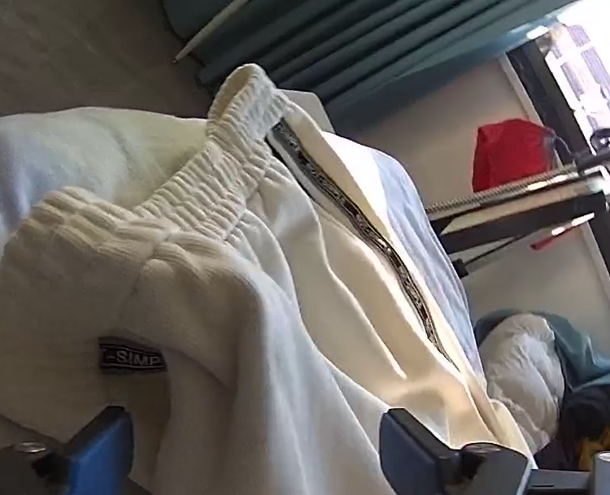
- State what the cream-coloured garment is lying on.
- The cream garment is lying on a bed with a pale cover.
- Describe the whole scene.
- A cream garment with a gathered elastic edge and a dark patterned strip lies on a pale bed cover, with two dark gripper fingers at the bottom of the view. Behind it are a blue-green curtain, a bright window, and a red item near a dark rack or shelf. A pile of white and dark fabric sits off to the right.
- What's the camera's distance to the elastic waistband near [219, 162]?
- about 32.6 cm
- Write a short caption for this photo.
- Cream garment spread on a bed
